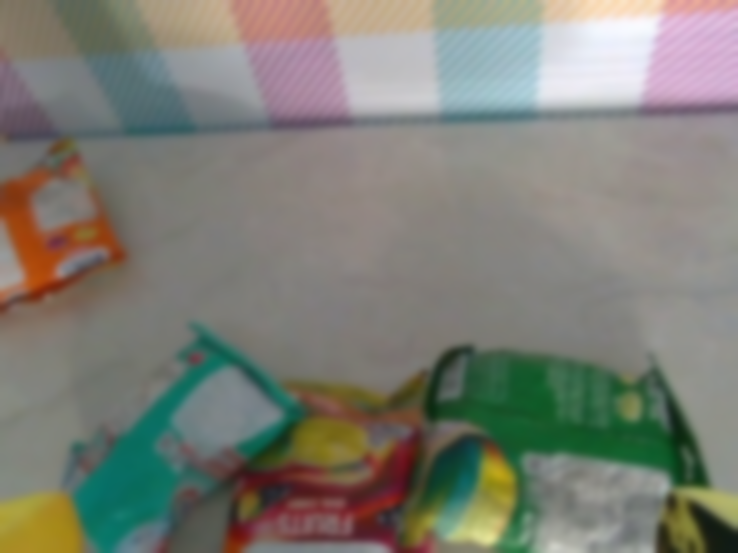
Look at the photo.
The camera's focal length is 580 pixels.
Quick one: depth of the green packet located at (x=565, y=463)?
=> approximately 305 mm
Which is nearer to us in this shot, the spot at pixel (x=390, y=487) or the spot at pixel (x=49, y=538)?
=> the spot at pixel (x=49, y=538)
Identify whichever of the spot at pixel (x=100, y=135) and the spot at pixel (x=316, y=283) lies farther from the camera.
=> the spot at pixel (x=100, y=135)
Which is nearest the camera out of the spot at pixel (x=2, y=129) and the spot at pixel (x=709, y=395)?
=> the spot at pixel (x=709, y=395)
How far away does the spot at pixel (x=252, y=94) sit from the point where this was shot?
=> approximately 581 mm
